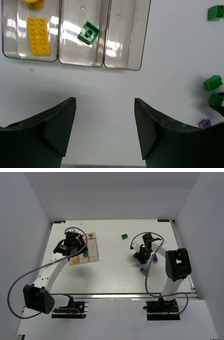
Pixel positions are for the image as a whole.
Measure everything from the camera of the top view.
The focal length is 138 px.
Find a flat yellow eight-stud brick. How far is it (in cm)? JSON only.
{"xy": [38, 35], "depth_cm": 24.5}
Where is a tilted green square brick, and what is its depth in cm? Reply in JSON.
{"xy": [88, 32], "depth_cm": 27.7}
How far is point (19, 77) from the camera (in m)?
0.268
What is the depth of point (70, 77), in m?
0.298
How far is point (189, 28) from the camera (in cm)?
36.8
